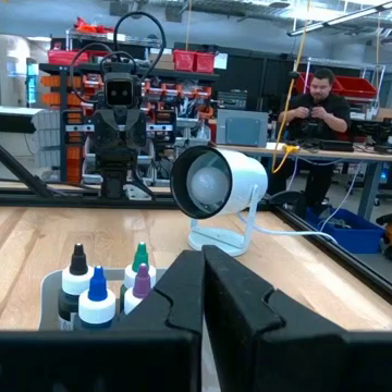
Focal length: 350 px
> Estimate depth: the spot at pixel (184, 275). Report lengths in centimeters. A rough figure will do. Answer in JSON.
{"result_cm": 8}
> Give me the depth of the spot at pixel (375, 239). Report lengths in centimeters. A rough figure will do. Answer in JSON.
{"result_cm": 270}
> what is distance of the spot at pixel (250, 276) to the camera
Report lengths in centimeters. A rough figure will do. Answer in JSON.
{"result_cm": 8}
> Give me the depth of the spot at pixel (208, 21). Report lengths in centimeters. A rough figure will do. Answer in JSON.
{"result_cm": 455}
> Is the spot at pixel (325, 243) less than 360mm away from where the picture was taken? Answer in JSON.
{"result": false}
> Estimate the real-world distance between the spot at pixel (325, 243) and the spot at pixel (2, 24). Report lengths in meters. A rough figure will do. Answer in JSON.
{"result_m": 4.83}
